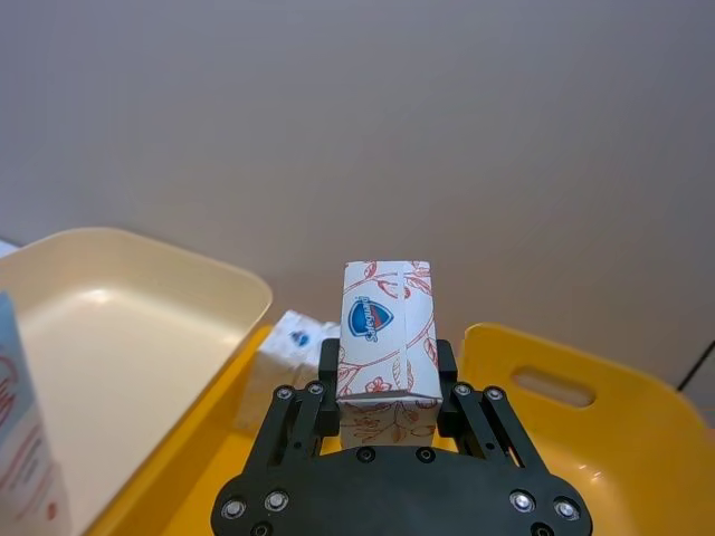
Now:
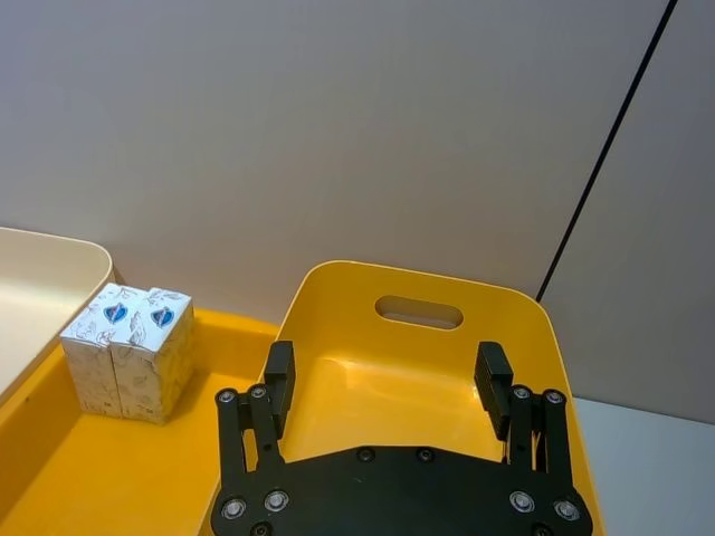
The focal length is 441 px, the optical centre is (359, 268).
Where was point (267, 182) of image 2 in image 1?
[443, 245]
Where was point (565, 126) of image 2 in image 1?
out of view
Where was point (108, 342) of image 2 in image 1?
[299, 363]
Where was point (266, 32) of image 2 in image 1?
[489, 124]
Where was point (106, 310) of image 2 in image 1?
[292, 335]
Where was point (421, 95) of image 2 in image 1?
[611, 192]
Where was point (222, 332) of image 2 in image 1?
hidden
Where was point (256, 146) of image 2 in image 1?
[445, 213]
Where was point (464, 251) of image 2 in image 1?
[612, 333]
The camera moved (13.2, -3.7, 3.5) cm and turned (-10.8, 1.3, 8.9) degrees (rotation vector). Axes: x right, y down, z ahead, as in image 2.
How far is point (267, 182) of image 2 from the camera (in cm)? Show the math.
In image 1: (443, 245)
Lens distortion: small
With the camera's turn undone = (443, 245) rotated by (10.8, -1.3, -8.9) degrees = (424, 148)
Disparity in x = 424 - 267 = 157 px
Pixels from centre = 424 - 359 = 65 px
Depth = (focal length * move right - pixels from centre * move ahead) / disparity = (441 * 13.2 - 65 * 3.5) / 157 = (5821.2 - 227.5) / 157 = 5593.7 / 157 = 35.6 cm
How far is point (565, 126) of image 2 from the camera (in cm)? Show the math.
In image 1: out of view, so can't triangulate
Depth ≈ 28.5 cm
